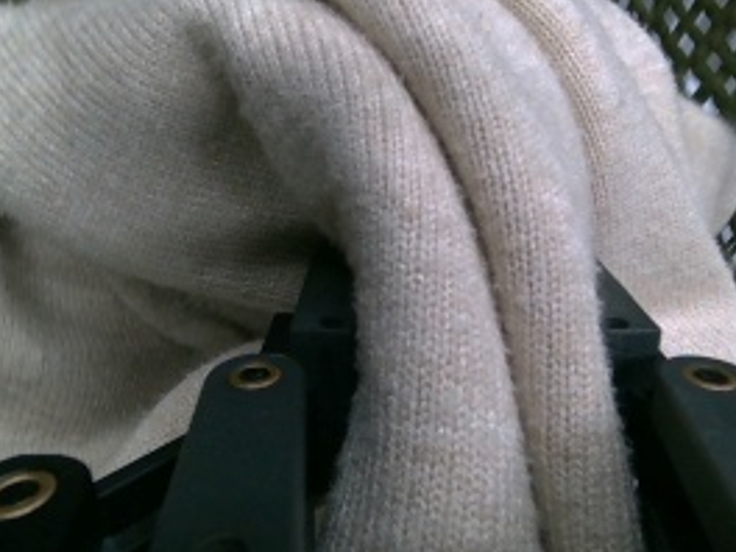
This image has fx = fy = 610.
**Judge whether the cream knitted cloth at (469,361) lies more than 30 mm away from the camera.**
Yep

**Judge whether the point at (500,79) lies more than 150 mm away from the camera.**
Nope

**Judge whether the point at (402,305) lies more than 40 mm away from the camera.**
Yep

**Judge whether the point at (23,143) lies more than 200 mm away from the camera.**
Nope

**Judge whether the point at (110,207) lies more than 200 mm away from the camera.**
Nope

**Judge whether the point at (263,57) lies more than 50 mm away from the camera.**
Yep

